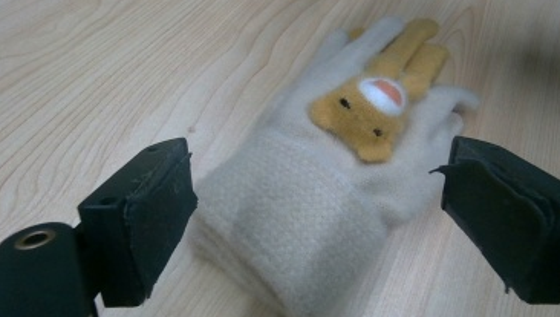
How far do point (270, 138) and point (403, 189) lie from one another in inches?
2.44

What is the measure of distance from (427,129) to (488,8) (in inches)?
8.34

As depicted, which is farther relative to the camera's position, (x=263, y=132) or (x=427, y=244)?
(x=427, y=244)

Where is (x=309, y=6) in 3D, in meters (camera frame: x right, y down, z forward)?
(0.024, -0.120, 0.264)

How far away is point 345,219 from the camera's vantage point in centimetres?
12.9

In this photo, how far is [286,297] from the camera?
0.12 metres

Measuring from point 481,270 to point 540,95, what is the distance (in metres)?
0.16

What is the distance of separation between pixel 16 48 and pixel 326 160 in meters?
0.20

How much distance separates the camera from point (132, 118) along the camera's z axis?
190 millimetres

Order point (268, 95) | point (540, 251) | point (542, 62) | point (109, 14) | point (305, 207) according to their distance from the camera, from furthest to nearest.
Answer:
point (542, 62) > point (109, 14) > point (268, 95) > point (305, 207) > point (540, 251)

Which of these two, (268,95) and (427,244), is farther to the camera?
(268,95)

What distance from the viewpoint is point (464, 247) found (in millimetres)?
172

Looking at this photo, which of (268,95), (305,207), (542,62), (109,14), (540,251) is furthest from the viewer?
(542,62)

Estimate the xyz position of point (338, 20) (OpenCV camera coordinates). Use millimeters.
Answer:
(46, -108, 259)

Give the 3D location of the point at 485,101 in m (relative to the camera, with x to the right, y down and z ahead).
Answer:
(0.148, -0.041, 0.231)

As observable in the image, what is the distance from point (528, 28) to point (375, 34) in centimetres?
18.7

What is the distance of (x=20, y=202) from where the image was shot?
6.27 inches

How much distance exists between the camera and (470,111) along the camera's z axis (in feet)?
0.73

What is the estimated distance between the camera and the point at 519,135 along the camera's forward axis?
219 millimetres

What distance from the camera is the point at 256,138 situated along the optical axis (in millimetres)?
146

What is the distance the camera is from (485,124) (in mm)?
220

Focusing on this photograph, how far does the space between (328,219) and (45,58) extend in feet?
0.64
